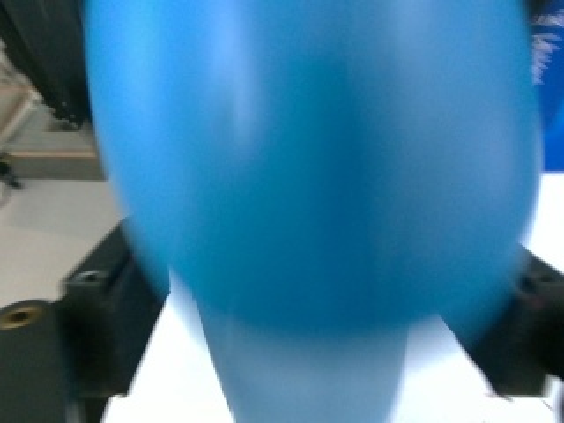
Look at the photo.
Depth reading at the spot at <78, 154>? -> about 1.41 m
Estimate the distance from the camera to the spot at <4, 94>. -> about 1.72 m
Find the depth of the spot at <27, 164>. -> about 1.43 m
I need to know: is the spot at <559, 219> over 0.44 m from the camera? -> nope
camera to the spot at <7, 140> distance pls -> about 1.52 m
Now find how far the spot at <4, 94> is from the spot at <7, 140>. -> about 0.37 m
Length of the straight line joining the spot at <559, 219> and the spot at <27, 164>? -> about 1.66 m
